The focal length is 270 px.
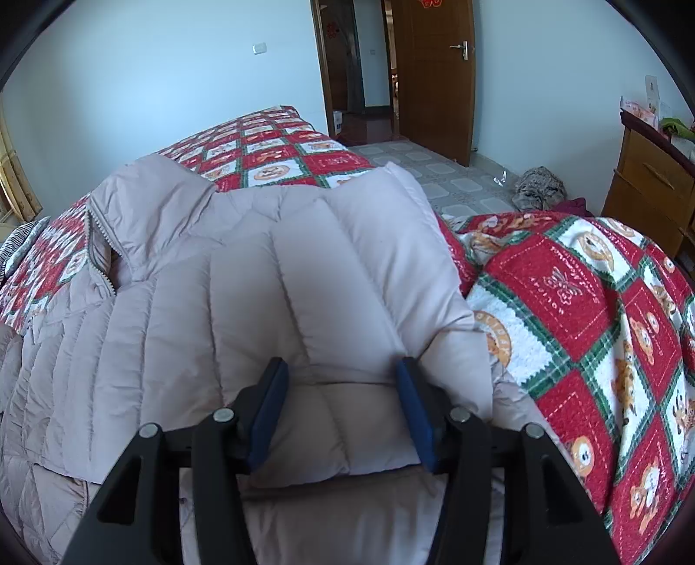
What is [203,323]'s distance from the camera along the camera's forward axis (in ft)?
0.447

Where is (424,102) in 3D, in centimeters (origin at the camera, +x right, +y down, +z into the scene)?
(67.3, -157.7, 165.2)

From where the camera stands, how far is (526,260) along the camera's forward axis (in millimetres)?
150

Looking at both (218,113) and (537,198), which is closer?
(537,198)

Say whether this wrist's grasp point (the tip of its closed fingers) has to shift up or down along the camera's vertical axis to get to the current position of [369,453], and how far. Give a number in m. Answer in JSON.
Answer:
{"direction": "down", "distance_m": 0.022}

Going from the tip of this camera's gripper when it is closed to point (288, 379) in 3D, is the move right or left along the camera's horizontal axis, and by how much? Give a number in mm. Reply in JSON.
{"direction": "left", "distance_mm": 23}

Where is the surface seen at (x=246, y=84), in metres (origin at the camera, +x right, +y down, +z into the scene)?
(-0.669, -1.502, 1.348)

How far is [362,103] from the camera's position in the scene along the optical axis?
9.368ft

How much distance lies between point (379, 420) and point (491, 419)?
0.145ft

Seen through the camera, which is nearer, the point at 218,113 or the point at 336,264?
the point at 336,264

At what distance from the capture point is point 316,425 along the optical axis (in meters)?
0.094

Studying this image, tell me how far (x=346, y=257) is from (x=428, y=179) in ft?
5.353

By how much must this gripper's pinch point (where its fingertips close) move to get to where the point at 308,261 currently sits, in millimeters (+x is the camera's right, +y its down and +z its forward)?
(-18, -55, 6)

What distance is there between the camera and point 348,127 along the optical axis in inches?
98.04

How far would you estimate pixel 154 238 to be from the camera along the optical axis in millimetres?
186

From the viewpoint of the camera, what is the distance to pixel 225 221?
0.209 meters

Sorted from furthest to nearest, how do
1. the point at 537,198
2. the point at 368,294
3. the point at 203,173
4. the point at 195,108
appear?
the point at 195,108
the point at 537,198
the point at 203,173
the point at 368,294

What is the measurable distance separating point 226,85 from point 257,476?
211.6 centimetres

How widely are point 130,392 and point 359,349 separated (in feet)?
0.432

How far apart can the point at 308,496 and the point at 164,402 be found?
0.084 meters

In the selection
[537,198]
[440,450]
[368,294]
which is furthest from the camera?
[537,198]

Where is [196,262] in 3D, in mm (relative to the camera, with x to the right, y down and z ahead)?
(-106, -26, 175)

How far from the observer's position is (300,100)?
1577 mm

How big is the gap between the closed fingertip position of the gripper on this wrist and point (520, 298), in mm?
110

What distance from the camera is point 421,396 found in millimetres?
80

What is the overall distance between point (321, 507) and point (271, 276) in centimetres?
11.4

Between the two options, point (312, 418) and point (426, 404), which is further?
point (312, 418)
